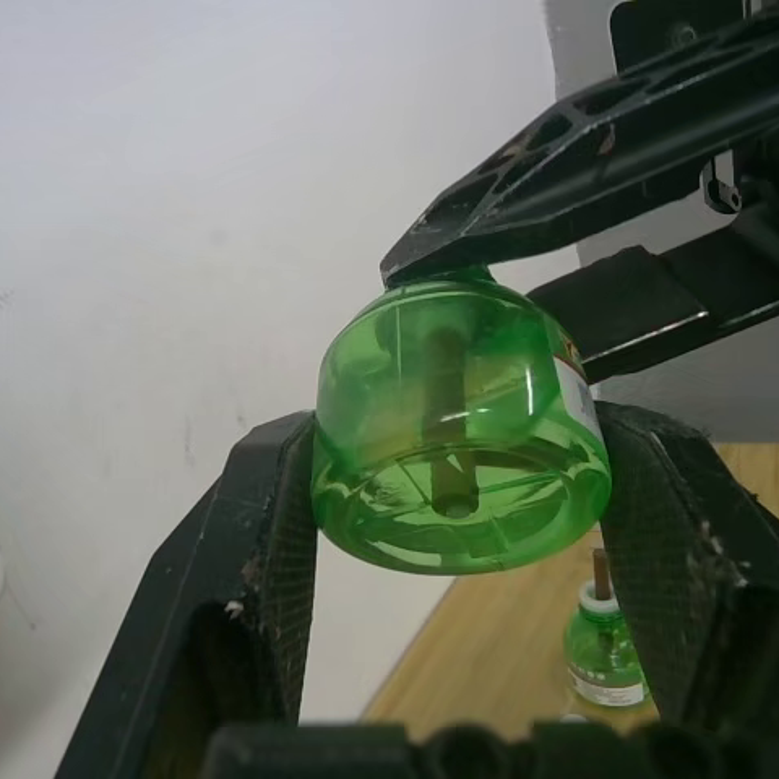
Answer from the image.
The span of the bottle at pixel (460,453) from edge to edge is 40 millimeters.
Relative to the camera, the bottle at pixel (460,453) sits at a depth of 81 millimeters.
